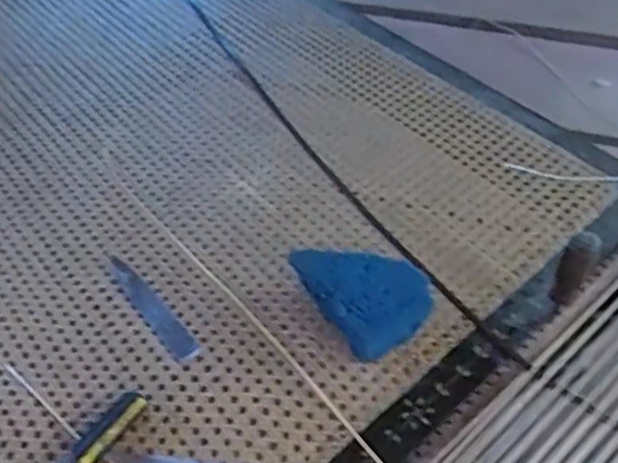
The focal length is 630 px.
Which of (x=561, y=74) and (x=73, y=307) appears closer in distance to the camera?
(x=73, y=307)

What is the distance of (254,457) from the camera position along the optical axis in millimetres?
506

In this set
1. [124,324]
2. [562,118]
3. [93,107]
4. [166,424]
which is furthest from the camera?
[562,118]

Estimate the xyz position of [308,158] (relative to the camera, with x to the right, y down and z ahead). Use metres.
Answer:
(0.000, -0.081, 0.707)

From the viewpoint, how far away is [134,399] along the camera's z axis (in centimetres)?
51.5

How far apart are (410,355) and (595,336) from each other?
0.523 feet

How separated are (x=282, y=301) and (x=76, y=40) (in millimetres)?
557

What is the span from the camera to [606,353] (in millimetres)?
530

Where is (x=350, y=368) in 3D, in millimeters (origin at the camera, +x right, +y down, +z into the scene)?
(35, 119, 547)

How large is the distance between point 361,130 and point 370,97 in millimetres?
72

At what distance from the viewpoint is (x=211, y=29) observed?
35.26 inches

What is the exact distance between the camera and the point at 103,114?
763 millimetres

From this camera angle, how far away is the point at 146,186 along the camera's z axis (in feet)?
2.265

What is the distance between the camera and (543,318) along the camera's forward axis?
1.859 feet

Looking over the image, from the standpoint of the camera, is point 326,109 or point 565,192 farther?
point 326,109

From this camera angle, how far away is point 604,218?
0.641 meters

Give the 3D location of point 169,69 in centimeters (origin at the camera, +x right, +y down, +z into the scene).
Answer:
(-18.5, -21.4, 83.5)

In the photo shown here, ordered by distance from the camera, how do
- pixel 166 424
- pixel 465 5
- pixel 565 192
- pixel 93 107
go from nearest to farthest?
pixel 166 424 → pixel 565 192 → pixel 93 107 → pixel 465 5

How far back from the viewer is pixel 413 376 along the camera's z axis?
0.544 metres

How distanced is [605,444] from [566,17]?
115.4 cm

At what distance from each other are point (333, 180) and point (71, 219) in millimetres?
286

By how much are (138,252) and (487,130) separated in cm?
41.2

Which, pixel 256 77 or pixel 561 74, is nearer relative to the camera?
pixel 256 77
